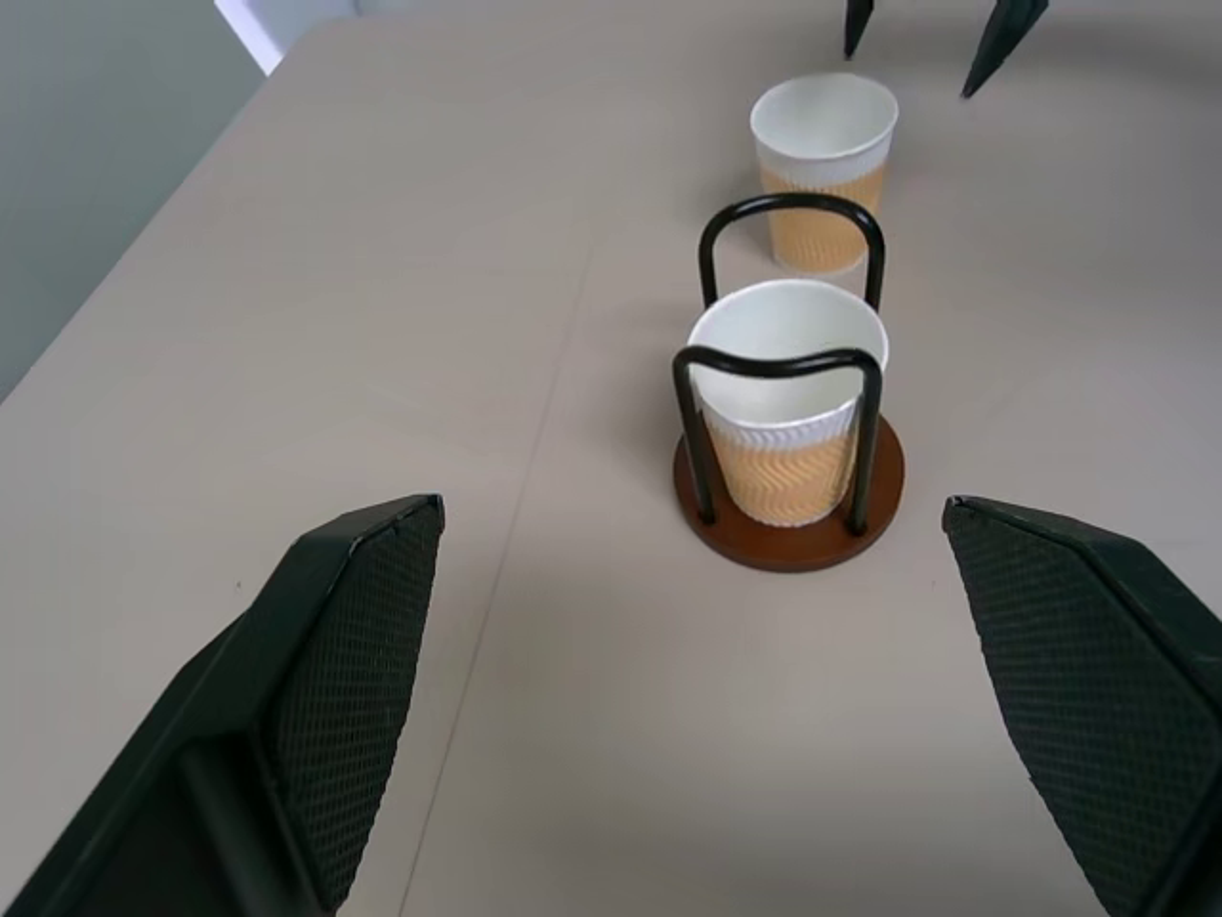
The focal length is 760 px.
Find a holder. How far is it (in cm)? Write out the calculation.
Pixel: (833, 539)
Opposite edges: (674, 458), (902, 458)
Apparent size = 902 - 674 = 228 px
Actual size ~ 10.3 cm
Depth = focal length * actual size / apparent size = 760 * 10.3 / 228 = 34.3 cm
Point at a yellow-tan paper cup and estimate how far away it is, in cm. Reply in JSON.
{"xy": [825, 125], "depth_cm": 39.9}
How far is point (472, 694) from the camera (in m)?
0.316
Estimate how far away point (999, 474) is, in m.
0.332
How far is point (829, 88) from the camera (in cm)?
39.4
